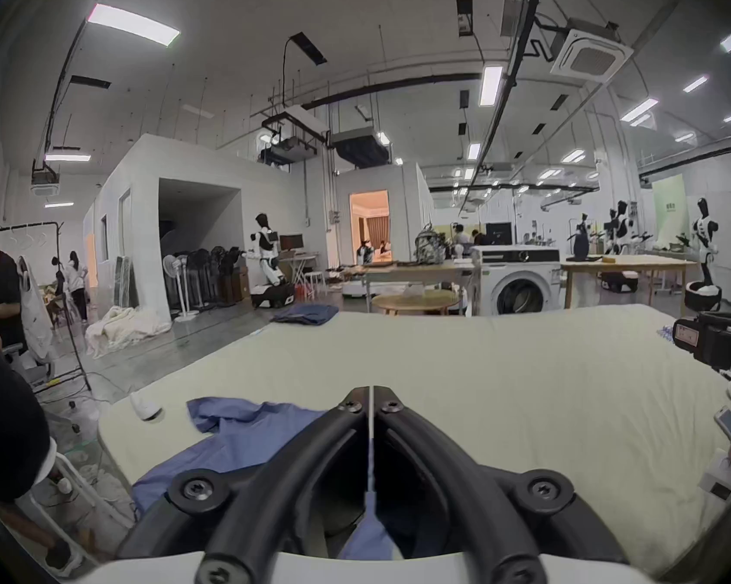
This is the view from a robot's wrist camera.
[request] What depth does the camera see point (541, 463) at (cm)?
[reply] approx. 28.5 cm
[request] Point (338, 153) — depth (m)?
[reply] approx. 5.357 m
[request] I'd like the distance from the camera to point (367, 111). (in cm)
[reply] approx. 647.0 cm
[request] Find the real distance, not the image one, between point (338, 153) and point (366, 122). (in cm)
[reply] approx. 320.4 cm
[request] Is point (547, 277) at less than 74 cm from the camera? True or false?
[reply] false
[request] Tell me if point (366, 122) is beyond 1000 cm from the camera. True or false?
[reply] false
